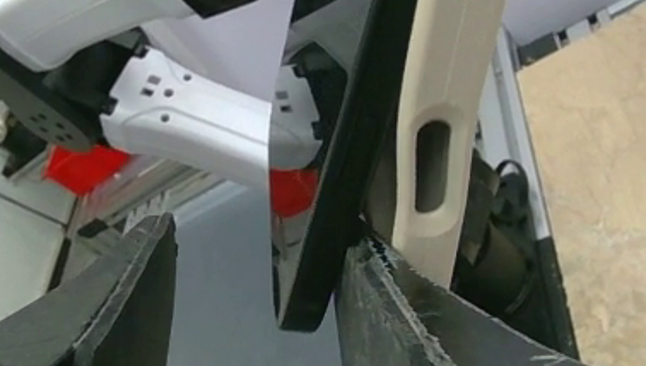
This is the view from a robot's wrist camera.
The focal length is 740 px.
What is the depth value of the spot at (387, 200)? [cm] Return JSON.
=> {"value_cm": 11.3}
What is the depth value of the spot at (67, 248)? [cm] Return JSON.
=> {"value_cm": 321.5}
What is the depth value of the spot at (636, 308)? [cm] Return JSON.
=> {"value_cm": 49.9}
What is the depth value of the spot at (106, 88)? [cm] Return JSON.
=> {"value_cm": 47.5}
What is the depth value of the spot at (19, 76)? [cm] Return JSON.
=> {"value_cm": 44.8}
What is the depth value of the spot at (491, 190)? [cm] Return JSON.
=> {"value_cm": 49.9}
What distance separates the spot at (257, 342) from the camera? [cm] Return JSON.
=> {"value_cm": 71.6}
how far between the spot at (106, 88) and the spot at (19, 76)
[cm] Return JSON.
=> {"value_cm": 5.6}
